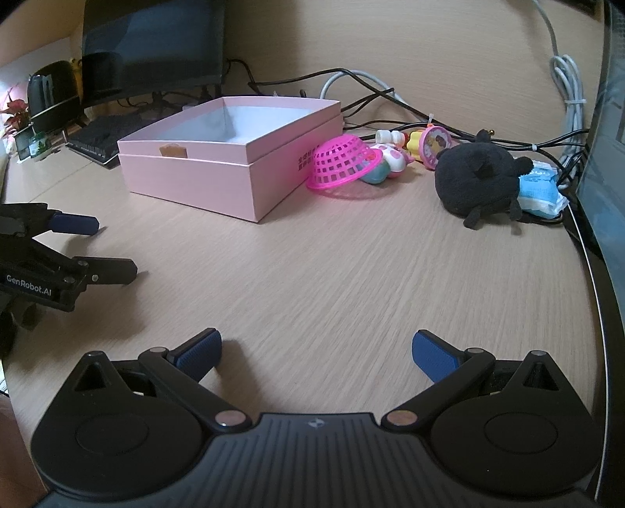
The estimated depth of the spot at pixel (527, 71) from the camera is 24.8 cm.
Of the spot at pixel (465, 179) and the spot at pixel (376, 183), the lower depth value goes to the spot at pixel (465, 179).
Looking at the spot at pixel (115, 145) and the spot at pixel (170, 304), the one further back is the spot at pixel (115, 145).
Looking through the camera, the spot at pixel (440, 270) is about 19.2 cm away.
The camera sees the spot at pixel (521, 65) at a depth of 24.8 cm.
